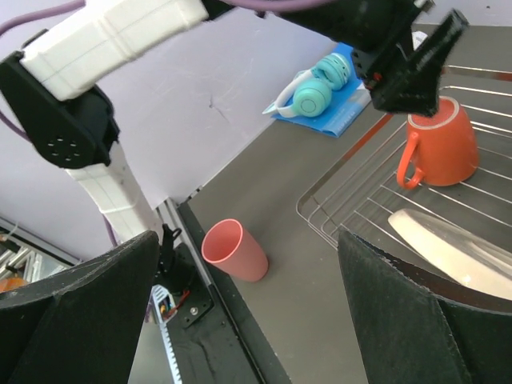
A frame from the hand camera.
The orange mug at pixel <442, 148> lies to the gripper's right.
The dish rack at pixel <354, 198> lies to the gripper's right.
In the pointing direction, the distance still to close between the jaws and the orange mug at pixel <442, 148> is 21.4 cm.
